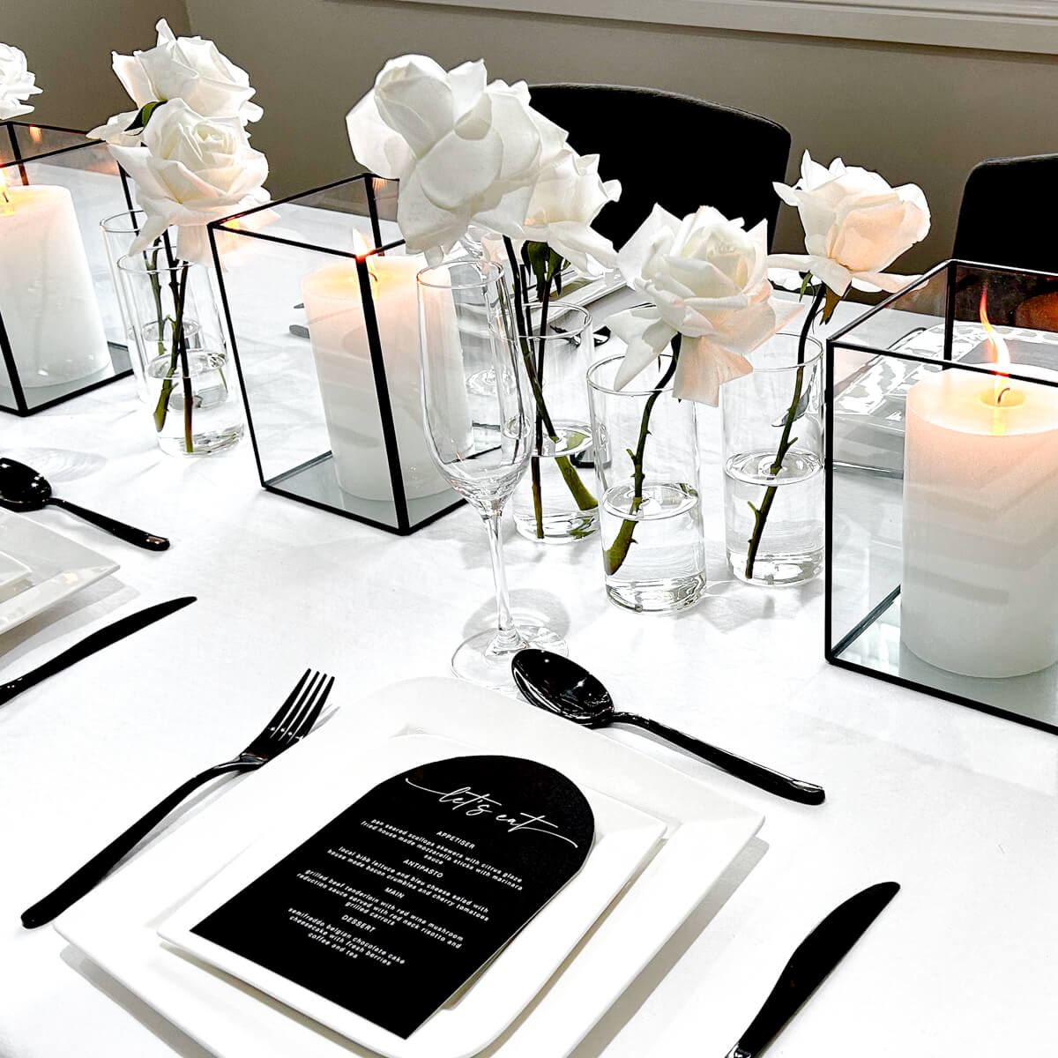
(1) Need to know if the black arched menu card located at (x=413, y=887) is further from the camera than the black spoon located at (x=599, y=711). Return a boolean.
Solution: false
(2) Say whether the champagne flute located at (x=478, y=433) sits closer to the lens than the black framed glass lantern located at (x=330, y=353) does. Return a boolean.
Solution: true
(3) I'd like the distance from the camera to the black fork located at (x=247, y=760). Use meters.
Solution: The black fork located at (x=247, y=760) is at a depth of 0.914 m.
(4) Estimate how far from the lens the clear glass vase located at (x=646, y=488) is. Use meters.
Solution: The depth of the clear glass vase located at (x=646, y=488) is 0.993 m.
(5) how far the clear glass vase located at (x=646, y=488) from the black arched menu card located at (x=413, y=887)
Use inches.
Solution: A string stretched from the clear glass vase located at (x=646, y=488) to the black arched menu card located at (x=413, y=887) would measure 11.0 in.
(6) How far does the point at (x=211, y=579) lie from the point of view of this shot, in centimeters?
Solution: The depth of the point at (x=211, y=579) is 109.8 cm.
